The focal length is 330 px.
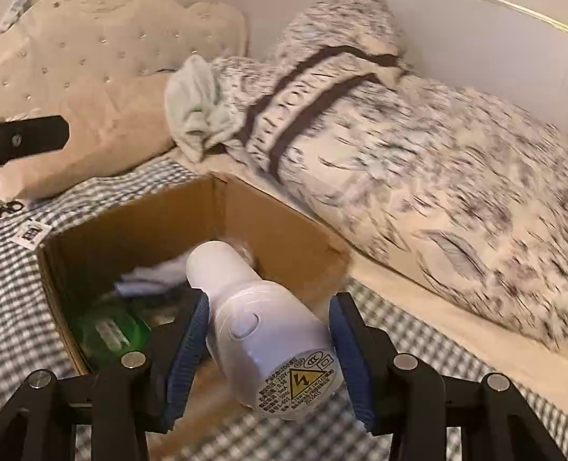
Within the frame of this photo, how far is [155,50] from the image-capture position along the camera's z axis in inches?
48.59

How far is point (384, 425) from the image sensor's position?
0.070 meters

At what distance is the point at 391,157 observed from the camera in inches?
19.88

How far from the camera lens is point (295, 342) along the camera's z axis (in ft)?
0.340

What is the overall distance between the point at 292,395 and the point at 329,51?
2.158 feet

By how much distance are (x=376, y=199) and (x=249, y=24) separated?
1.534m

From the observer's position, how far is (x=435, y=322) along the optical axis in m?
0.445

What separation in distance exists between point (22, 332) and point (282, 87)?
60.3 centimetres

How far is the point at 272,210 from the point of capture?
0.391 m

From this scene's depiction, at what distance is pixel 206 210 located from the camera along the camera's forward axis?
0.447m

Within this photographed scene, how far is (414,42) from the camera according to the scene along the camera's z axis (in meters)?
1.006

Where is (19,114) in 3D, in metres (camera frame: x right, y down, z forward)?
(-1.031, -0.440, 0.907)

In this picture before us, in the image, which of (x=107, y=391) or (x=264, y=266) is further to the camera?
(x=264, y=266)

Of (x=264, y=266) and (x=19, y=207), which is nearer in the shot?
(x=264, y=266)

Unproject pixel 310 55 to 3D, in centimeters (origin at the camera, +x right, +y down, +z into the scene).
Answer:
(5.7, -35.5, 60.0)

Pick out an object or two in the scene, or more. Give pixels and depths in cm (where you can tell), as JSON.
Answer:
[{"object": "small tag card", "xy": [32, 232], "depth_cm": 45.5}, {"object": "open cardboard box", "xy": [143, 224], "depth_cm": 37.8}, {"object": "white electric appliance", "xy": [260, 325]}]

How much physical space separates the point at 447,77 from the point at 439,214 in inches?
32.20

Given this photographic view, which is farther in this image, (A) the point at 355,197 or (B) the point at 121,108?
(B) the point at 121,108
